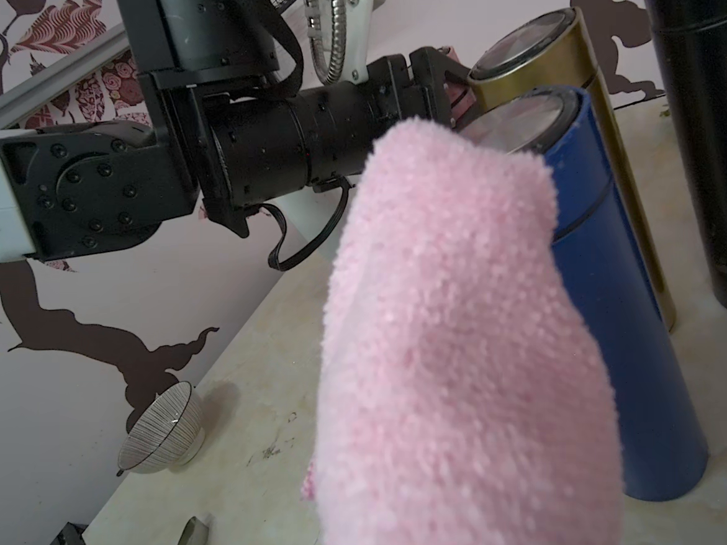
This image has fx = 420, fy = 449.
**What's the camera depth reading for the pink cloth at (467, 357)?
[1] 11.8 centimeters
[2] 5.5 centimeters**
[2] 5.5 centimeters

**What depth does the camera see the blue thermos at (627, 324) at?
[1] 35.8 centimeters
[2] 16.4 centimeters**
[2] 16.4 centimeters

**Distance of point (115, 151) from the lens?
[1] 6.8 centimeters
[2] 22.2 centimeters
[3] 12.3 centimeters**
[2] 22.2 centimeters

**Find the depth of point (99, 168).
[1] 31.3 centimeters
[2] 22.3 centimeters
[3] 44.0 centimeters**
[2] 22.3 centimeters

**Tell me how far into the scene point (464, 30) sits, measured from the camera.
[1] 38.9 centimeters
[2] 60.8 centimeters**
[2] 60.8 centimeters

**Say the depth of point (48, 219).
[1] 11.4 centimeters
[2] 44.8 centimeters
[3] 22.6 centimeters
[4] 88.8 centimeters**
[3] 22.6 centimeters

